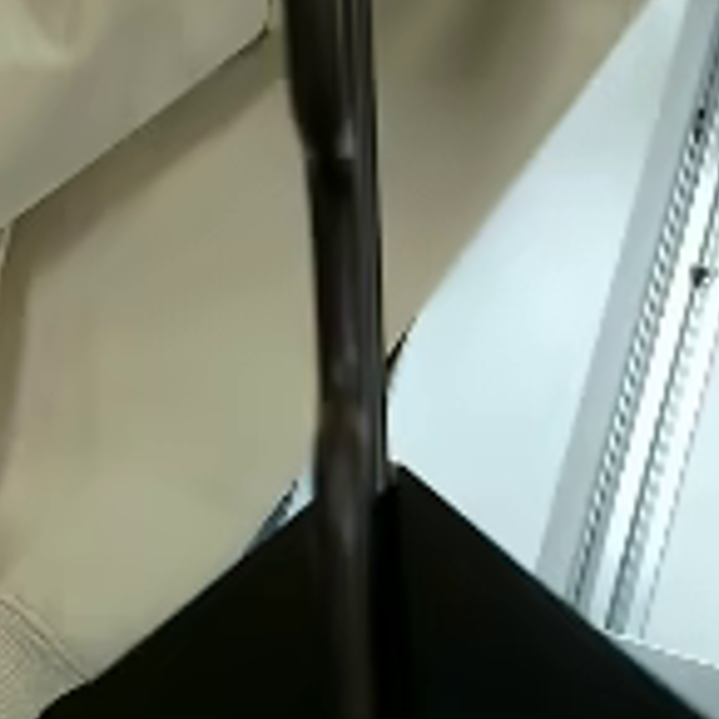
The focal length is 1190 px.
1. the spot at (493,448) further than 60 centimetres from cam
no
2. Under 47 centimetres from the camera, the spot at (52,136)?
yes
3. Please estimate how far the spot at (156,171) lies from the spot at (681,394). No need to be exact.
18 centimetres
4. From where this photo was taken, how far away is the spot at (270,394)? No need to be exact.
35 centimetres
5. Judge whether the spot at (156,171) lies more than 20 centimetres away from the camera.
yes
